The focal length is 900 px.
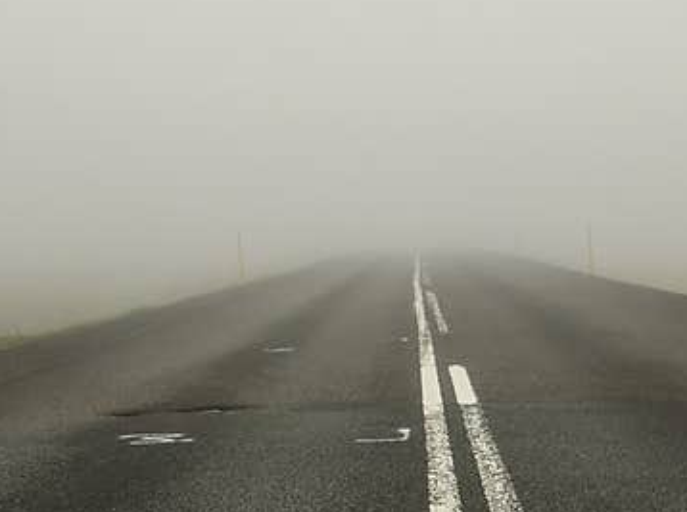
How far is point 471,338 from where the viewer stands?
13285mm

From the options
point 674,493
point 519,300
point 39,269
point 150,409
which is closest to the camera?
point 674,493

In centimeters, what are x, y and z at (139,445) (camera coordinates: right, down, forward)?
(-152, 144, 681)

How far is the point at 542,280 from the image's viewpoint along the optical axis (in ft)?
93.8

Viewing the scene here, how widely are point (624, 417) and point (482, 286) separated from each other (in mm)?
18725

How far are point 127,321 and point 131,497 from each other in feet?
45.0

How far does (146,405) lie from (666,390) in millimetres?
5029

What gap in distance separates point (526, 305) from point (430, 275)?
48.6 feet

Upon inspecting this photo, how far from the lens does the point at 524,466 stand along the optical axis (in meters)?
5.62

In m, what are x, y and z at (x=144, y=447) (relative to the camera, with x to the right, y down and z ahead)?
(-1.46, 1.44, 6.73)

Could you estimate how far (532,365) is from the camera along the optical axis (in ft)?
34.2

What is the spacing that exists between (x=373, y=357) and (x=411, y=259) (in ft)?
140

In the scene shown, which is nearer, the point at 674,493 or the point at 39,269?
the point at 674,493

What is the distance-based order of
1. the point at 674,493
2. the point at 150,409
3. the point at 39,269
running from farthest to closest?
the point at 39,269 → the point at 150,409 → the point at 674,493

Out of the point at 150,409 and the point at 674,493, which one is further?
the point at 150,409

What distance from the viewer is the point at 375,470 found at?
5682 millimetres

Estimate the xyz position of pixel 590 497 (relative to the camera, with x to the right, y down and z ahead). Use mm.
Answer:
(1406, 1377, 4897)

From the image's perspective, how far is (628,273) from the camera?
1580 inches

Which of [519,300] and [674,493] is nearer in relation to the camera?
[674,493]

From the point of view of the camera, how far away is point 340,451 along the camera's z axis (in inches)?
248

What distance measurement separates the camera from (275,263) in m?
61.0

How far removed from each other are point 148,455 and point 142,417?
1635 mm

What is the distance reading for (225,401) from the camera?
343 inches
